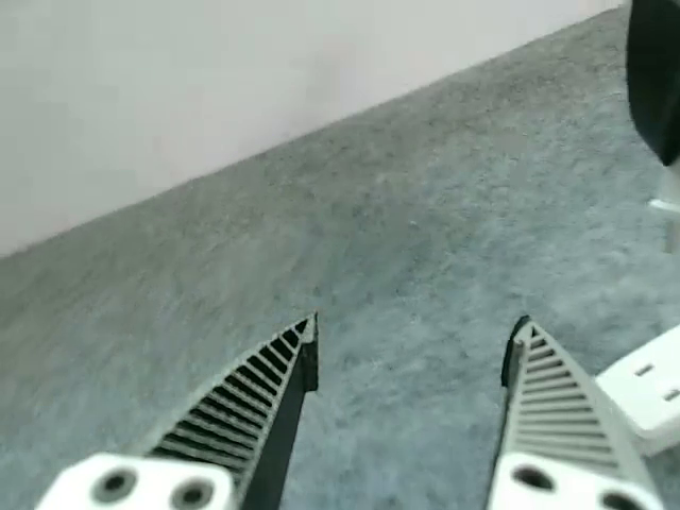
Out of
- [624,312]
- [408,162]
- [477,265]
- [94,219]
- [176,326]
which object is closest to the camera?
[624,312]

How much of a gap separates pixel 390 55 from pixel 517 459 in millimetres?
398

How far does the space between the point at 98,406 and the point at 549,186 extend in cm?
29.8

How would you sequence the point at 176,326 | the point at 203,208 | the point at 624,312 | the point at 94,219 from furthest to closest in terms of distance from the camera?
the point at 94,219 → the point at 203,208 → the point at 176,326 → the point at 624,312

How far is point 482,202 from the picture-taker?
301 mm

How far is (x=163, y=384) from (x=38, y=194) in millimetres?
282

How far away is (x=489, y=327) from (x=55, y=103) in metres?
0.390

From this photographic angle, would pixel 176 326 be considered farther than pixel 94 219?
No

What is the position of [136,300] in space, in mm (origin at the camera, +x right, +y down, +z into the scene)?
(-146, 33, 347)

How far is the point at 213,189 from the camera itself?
1.436 feet

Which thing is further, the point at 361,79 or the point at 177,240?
the point at 361,79

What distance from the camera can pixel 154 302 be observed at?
13.29 inches

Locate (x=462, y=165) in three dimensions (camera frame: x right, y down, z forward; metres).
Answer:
(0.087, -0.063, 0.338)

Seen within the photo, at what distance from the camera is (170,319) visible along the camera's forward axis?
31.8 centimetres

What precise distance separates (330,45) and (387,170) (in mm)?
126

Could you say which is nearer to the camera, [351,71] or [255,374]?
[255,374]

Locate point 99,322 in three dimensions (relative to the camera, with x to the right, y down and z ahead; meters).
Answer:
(-0.170, 0.048, 0.342)

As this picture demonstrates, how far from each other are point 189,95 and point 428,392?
1.073 feet

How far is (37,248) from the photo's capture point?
46.6 centimetres

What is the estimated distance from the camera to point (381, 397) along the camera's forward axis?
22.4 centimetres

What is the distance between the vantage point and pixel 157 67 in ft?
1.302

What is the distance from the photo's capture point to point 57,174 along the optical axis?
44.2 cm

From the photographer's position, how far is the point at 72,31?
0.372 metres
